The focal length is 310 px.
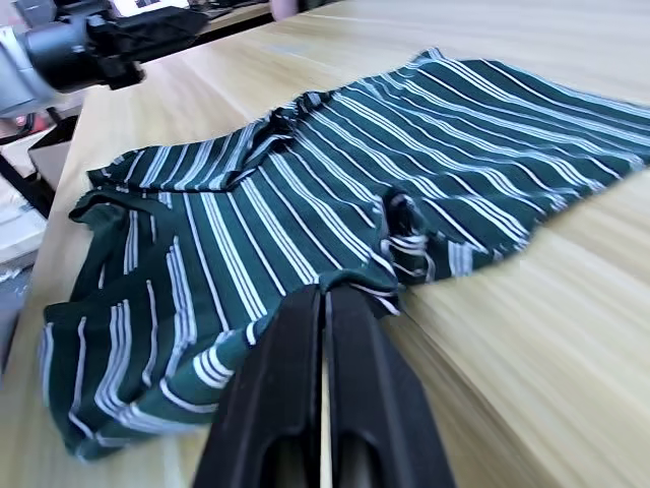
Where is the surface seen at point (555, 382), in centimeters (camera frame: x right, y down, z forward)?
(8.6, 4.5, 11.6)

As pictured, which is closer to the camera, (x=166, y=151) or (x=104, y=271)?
(x=104, y=271)

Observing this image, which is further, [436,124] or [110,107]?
[110,107]

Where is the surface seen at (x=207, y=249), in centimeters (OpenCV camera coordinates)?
(-8.0, -0.8, 21.0)

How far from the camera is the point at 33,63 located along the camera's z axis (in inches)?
9.04

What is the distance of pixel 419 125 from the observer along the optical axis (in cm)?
26.5

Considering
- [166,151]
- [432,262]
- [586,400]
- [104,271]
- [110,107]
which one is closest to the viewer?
[586,400]

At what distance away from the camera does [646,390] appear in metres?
0.106

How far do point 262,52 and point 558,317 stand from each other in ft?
2.188

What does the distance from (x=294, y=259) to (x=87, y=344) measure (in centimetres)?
11.9

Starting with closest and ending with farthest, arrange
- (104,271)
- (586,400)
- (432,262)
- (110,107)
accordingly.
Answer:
(586,400)
(432,262)
(104,271)
(110,107)

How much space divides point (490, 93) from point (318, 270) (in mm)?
239

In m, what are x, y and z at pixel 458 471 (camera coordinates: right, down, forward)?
(0.045, 0.071, 0.104)

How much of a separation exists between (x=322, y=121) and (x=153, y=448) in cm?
29.6

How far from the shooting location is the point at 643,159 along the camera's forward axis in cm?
17.9

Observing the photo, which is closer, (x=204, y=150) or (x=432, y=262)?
(x=432, y=262)

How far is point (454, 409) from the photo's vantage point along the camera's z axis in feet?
0.385

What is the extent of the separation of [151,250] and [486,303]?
0.701 feet

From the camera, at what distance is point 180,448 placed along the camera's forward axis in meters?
0.129

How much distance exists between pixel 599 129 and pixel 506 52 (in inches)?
7.43

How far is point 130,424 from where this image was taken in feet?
0.439

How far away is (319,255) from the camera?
18.2 centimetres

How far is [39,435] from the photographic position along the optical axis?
0.147 meters
